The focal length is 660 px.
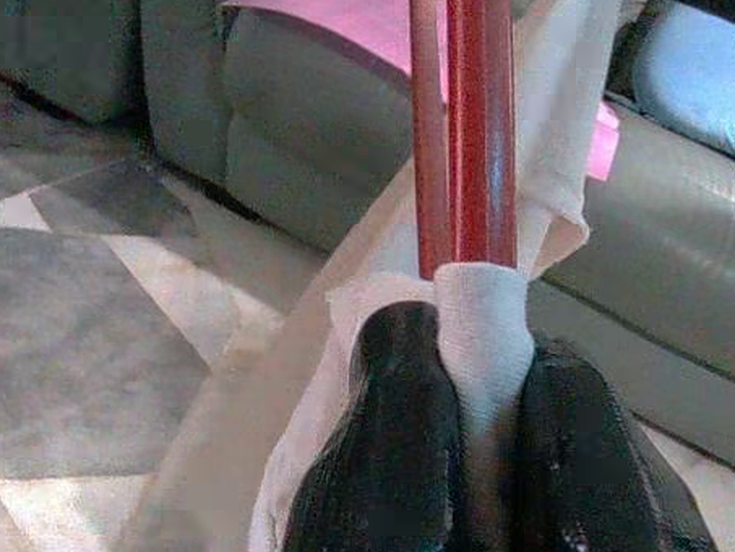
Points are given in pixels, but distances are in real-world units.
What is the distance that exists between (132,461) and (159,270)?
0.351m

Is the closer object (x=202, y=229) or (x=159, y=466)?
(x=159, y=466)

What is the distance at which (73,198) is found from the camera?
3.773ft

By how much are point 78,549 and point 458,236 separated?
80.7cm

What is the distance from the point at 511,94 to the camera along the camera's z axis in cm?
9.5

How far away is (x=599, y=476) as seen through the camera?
59 millimetres

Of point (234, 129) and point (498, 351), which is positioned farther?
point (234, 129)

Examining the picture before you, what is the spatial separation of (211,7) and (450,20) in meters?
1.006

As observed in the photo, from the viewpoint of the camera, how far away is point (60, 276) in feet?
3.349

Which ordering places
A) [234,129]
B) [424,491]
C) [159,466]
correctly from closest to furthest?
1. [424,491]
2. [159,466]
3. [234,129]

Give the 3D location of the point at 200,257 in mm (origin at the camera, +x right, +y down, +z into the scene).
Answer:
(-283, -31, 1144)

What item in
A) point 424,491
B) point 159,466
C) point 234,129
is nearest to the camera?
point 424,491

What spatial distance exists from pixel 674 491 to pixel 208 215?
1221mm

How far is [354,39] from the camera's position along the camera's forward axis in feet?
2.902

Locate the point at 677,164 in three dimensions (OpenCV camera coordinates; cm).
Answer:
(47.9, -17.3, 97.4)

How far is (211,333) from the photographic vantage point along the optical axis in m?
1.029

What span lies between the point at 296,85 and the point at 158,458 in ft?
1.813

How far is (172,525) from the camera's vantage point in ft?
2.628

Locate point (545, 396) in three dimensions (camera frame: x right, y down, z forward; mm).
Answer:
(20, 13, 70)

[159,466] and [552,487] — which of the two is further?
[159,466]

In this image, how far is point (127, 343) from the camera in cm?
96.9

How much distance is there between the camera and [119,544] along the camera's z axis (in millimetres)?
767

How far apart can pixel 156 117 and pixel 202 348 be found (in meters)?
0.448
